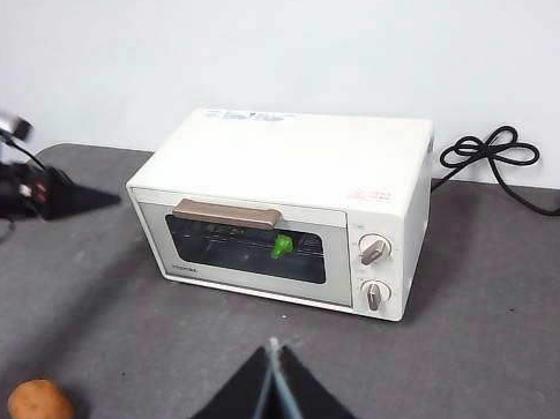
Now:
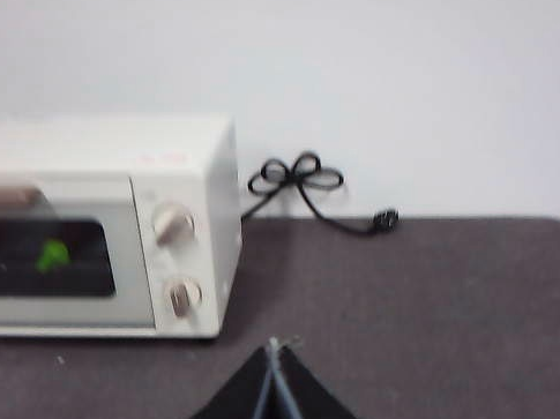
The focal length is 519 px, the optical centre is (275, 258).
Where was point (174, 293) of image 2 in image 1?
[370, 293]
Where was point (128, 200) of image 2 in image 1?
[342, 225]
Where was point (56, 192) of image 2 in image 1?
[290, 214]
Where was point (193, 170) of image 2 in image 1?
[395, 213]
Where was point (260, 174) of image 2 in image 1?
[453, 149]
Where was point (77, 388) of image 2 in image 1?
[295, 342]
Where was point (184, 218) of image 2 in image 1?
[383, 245]
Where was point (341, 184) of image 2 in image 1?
[535, 158]
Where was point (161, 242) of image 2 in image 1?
[364, 260]
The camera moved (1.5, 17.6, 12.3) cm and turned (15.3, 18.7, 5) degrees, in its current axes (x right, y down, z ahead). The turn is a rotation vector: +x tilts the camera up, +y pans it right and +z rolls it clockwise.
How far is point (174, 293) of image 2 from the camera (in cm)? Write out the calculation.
Match in image 1: (370, 293)
Lens distortion: small
With the camera's turn undone = (370, 293) rotated by (-15.3, -18.7, -5) degrees = (208, 437)
Parallax in y = 437 - 293 = 144 px
Pixels from centre = 437 - 258 = 179 px
Depth = (focal length * move down - pixels from centre * move ahead) / parallax = (519 * 17.6 - 179 * 12.3) / 144 = (9134.4 - 2201.7) / 144 = 6932.7 / 144 = 48.1 cm
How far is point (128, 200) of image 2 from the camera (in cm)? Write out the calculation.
Match in image 1: (342, 225)
Lens distortion: small
With the camera's turn undone = (342, 225) rotated by (-15.3, -18.7, -5) degrees = (173, 368)
Parallax in y = 368 - 200 = 168 px
Pixels from centre = 368 - 258 = 110 px
Depth = (focal length * move down - pixels from centre * move ahead) / parallax = (519 * 17.6 - 110 * 12.3) / 168 = (9134.4 - 1353) / 168 = 7781.4 / 168 = 46.3 cm
